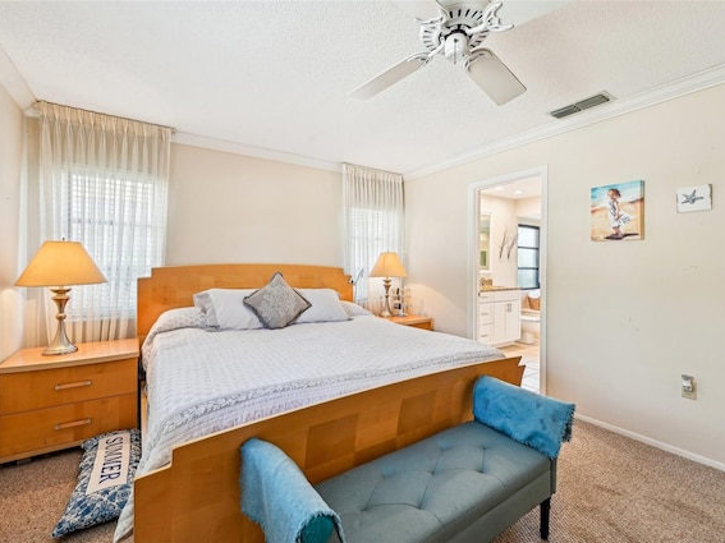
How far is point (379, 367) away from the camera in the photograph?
1.64 metres

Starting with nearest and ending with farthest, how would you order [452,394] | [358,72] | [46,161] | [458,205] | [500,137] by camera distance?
[452,394] → [358,72] → [46,161] → [500,137] → [458,205]

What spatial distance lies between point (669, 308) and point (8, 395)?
427cm

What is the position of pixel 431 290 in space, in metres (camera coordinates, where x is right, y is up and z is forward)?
(0.86, -0.24, 4.12)

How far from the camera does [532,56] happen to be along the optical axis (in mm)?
1937

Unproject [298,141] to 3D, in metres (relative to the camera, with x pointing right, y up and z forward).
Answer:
(-0.63, 1.28, 3.27)

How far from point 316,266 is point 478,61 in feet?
8.60

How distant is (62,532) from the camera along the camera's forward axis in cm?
149

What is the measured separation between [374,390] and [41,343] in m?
2.75

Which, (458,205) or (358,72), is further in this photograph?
(458,205)

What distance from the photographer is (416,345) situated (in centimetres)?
207

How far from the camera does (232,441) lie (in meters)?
1.09

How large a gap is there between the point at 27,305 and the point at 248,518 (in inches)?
102

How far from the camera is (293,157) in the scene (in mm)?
3683

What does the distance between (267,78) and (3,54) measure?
1476mm

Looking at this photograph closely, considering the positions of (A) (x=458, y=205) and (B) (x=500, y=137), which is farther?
(A) (x=458, y=205)

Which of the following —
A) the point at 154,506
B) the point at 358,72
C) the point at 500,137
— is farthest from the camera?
the point at 500,137

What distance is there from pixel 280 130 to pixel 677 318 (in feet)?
11.1

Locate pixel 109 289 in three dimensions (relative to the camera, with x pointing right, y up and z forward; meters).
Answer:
(-2.08, -0.15, 2.75)

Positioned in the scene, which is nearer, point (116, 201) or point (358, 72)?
point (358, 72)

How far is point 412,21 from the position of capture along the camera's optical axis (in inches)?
66.8

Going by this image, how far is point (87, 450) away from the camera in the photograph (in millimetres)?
2075

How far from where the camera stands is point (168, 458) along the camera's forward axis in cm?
108
